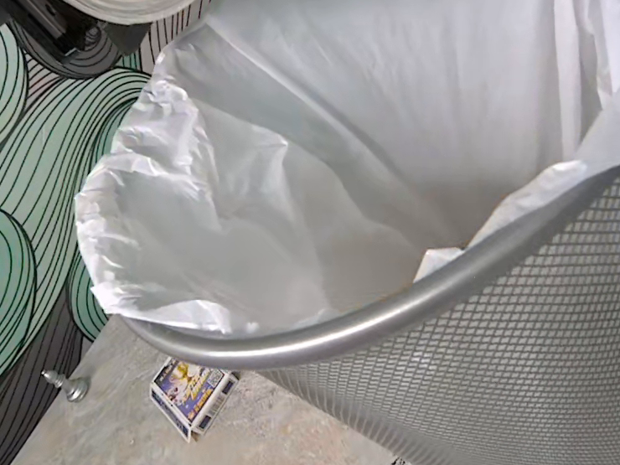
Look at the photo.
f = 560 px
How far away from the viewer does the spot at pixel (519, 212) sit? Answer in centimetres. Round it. 13 cm
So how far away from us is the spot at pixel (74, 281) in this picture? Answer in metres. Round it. 0.81 m
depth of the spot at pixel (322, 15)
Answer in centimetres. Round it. 34 cm
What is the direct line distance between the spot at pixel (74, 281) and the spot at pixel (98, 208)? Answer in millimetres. 615 mm
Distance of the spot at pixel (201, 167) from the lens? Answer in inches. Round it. 11 in
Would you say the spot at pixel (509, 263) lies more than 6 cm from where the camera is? Yes
